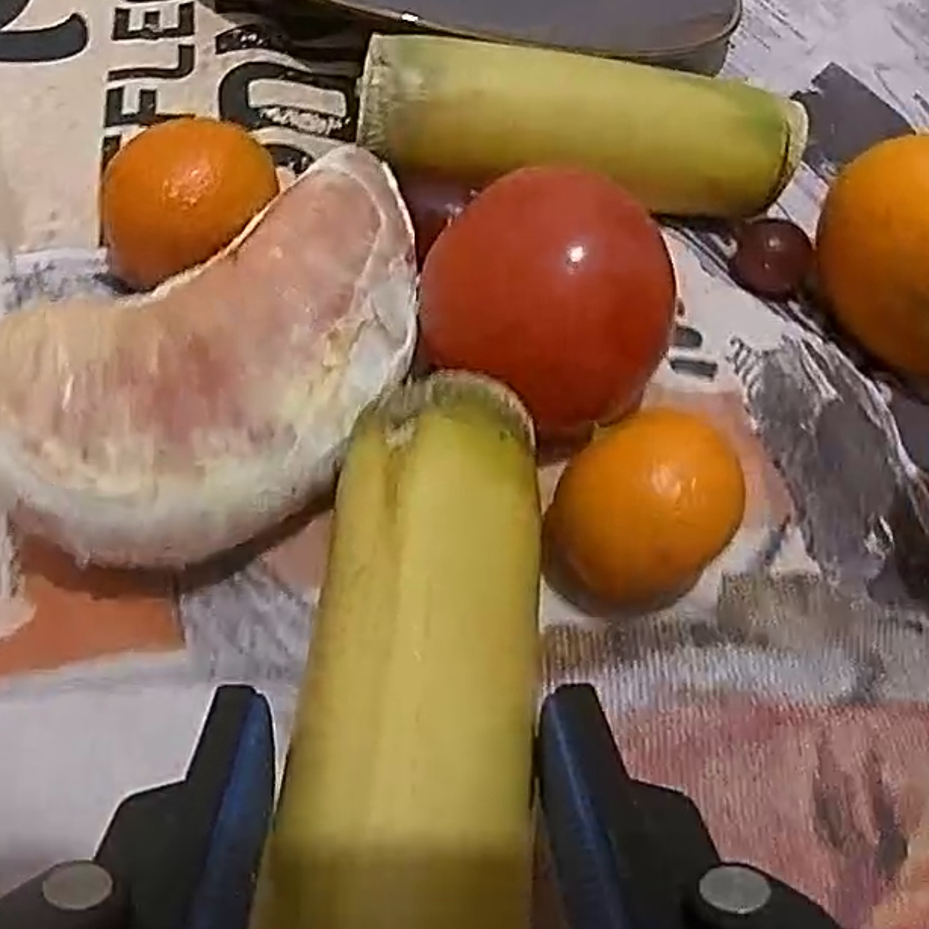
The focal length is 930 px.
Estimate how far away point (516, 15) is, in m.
0.25
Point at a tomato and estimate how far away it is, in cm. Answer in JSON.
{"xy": [546, 289], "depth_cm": 15.3}
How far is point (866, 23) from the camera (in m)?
0.30
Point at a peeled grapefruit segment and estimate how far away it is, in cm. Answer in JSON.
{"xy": [161, 425], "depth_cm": 13.3}
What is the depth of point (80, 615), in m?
0.14
